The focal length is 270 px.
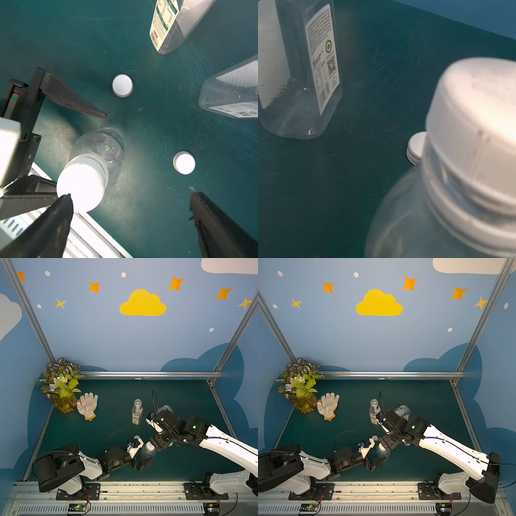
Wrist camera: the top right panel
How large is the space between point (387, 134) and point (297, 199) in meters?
0.10

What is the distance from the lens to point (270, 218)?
0.740 feet

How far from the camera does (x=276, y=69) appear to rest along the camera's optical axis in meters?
0.24

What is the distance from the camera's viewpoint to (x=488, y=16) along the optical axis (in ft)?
1.76

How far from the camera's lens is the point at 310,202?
233mm

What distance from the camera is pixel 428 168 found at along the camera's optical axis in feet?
0.21

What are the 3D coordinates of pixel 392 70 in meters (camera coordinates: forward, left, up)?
(0.376, -0.012, 0.076)

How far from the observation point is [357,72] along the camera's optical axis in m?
0.37

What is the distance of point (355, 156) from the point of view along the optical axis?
10.47 inches

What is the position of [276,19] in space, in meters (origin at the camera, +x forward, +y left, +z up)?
(0.209, 0.075, 0.074)

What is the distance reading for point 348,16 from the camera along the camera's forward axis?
51.0 centimetres

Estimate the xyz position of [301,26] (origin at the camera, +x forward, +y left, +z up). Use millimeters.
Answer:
(211, 59, 71)

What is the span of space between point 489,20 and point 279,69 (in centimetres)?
46.6

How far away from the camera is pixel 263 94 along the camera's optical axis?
254 mm
